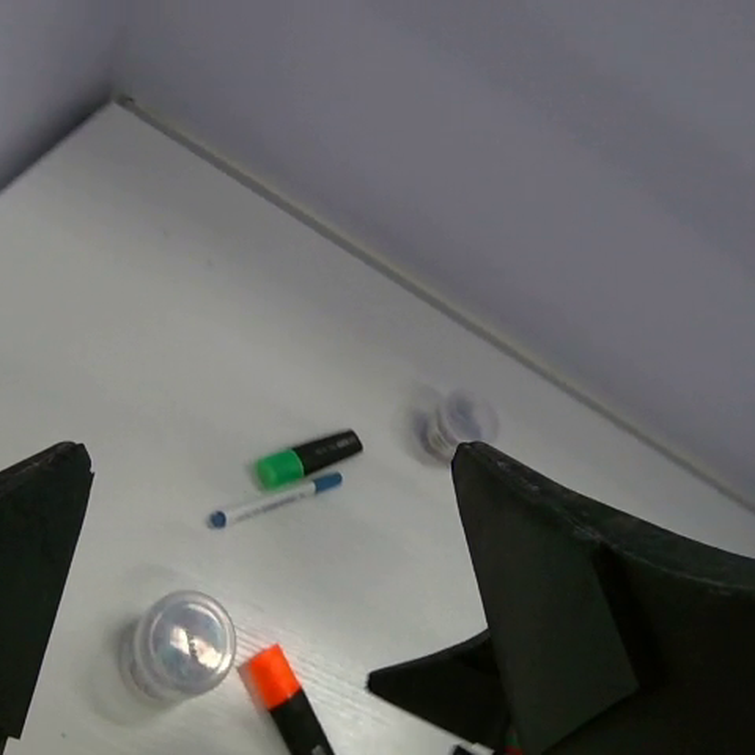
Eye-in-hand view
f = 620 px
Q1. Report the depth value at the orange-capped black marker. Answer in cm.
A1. 40.0 cm

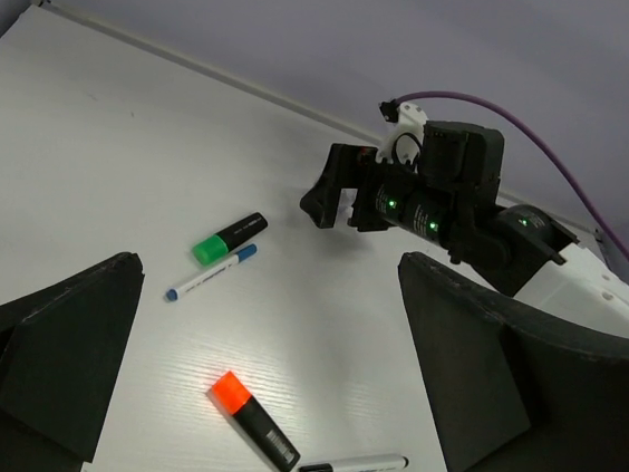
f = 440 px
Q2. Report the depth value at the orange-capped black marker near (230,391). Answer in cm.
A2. 40.7 cm

